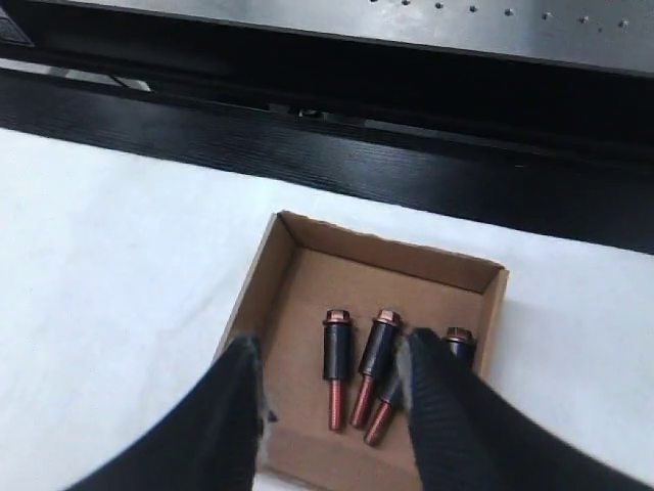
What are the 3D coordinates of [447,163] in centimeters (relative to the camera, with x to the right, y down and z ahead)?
(8.0, -4.2, 34.9)

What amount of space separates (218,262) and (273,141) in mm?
98

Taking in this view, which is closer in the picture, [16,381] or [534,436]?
[534,436]

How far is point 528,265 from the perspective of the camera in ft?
1.021

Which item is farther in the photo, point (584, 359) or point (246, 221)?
point (246, 221)

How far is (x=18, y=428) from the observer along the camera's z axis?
0.307m

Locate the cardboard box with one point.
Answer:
(389, 246)

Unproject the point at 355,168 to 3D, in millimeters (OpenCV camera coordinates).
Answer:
(16, -39, 355)

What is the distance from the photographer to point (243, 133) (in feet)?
1.232

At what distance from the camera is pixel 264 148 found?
369 mm

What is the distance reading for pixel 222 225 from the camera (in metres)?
0.346

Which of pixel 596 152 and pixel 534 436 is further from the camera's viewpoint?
pixel 596 152

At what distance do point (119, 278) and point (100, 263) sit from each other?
0.74 inches

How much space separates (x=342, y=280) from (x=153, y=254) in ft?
0.433

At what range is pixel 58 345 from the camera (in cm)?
32.5

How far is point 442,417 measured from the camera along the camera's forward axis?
0.287 feet

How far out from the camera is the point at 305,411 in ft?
0.944

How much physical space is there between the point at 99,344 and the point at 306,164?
0.180 metres
